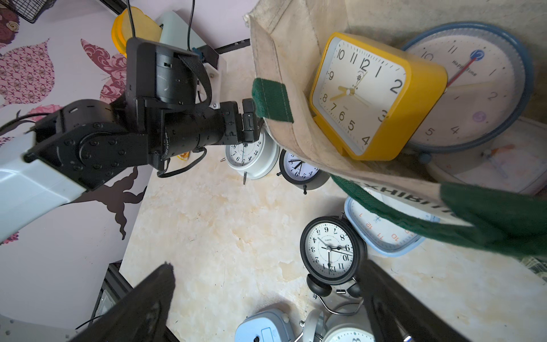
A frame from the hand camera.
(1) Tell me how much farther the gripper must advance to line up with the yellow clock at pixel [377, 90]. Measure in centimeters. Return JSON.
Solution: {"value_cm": 14.3}
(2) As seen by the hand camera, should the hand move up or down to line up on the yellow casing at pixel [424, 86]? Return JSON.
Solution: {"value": "up"}
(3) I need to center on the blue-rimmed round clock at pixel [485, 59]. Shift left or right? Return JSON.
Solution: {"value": "right"}
